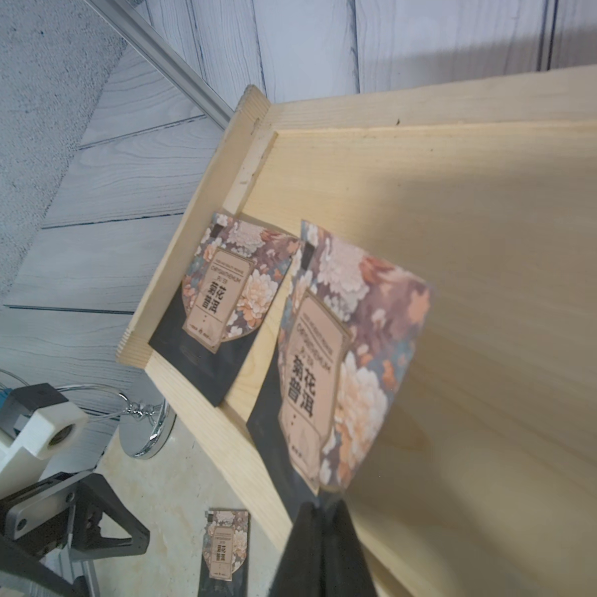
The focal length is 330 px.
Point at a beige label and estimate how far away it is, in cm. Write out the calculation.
Pixel: (229, 268)
Endpoints: (198, 340), (235, 254)
Size in pixels = sqrt((235 - 198)^2 + (340 - 254)^2) = 94 px
True size: about 4.9 cm
Depth = focal length * true size / size in pixels = 330 * 4.9 / 94 = 17.2 cm
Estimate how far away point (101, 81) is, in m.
0.500
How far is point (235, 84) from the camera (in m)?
0.484
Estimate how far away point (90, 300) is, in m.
0.576
